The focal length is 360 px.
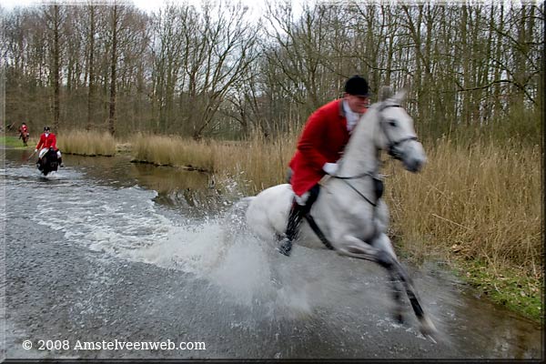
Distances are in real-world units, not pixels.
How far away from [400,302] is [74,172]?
49.1ft

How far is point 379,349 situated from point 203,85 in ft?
81.2

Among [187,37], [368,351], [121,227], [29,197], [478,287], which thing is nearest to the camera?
[368,351]

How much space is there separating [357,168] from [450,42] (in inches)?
373

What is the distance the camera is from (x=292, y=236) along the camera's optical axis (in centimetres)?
382

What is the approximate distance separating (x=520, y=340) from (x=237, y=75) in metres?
24.4

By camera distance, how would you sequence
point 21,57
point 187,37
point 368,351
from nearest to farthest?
point 368,351, point 187,37, point 21,57

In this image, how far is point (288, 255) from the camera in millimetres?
4043

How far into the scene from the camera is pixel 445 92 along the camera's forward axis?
1016cm

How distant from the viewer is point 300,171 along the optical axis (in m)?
3.67

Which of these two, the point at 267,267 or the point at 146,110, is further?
the point at 146,110

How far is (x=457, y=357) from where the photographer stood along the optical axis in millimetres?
3021

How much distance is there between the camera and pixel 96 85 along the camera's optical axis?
102ft

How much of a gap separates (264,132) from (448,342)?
755 cm

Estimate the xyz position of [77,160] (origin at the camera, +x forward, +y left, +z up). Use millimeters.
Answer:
(19938, 10757, 1178)

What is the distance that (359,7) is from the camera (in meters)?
13.1

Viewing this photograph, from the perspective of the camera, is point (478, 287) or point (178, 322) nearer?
point (178, 322)

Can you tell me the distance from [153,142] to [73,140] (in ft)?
23.6

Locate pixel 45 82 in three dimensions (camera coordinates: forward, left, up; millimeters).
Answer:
(33281, 20969, 9166)

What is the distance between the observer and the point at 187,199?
10.3 m

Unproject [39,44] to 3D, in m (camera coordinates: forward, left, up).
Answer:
(30.42, 19.63, 11.59)

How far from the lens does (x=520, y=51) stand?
8031 mm

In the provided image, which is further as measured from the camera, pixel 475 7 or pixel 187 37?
pixel 187 37
